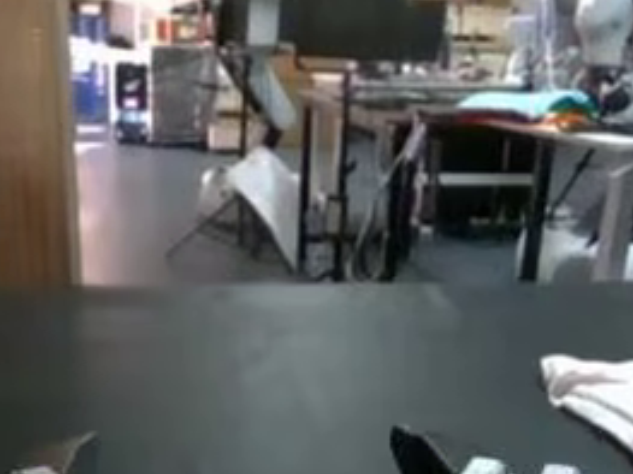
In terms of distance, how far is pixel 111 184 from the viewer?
498.2cm

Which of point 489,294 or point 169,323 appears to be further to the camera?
point 489,294

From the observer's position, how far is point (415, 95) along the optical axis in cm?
292.8

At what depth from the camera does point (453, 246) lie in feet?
12.665

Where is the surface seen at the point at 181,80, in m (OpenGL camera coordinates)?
(-1.110, 1.264, -6.368)

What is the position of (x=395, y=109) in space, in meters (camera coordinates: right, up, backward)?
(0.236, 0.395, -2.527)

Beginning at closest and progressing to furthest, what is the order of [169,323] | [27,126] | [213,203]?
[169,323] → [27,126] → [213,203]

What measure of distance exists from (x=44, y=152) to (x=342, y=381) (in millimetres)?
734

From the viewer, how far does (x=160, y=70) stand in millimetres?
6375

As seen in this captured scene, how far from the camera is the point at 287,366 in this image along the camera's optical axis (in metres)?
0.556

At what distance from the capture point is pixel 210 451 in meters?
0.442

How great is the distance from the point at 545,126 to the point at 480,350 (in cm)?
143.7

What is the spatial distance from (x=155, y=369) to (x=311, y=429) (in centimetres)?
12.8

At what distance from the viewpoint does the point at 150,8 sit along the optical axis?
7055 millimetres

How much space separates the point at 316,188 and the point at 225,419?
3.382 m

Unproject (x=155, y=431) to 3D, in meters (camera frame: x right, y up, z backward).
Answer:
(-0.096, -0.115, -0.458)

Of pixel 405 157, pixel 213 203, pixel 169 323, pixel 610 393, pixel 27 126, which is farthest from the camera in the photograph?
pixel 213 203

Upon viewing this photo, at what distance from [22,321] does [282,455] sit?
272 millimetres

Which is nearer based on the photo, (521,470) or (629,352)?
(521,470)

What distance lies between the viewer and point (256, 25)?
3.071 metres

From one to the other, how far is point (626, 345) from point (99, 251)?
126.57 inches

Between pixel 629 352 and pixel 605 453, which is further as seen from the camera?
pixel 629 352

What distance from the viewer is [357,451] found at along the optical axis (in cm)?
45.6
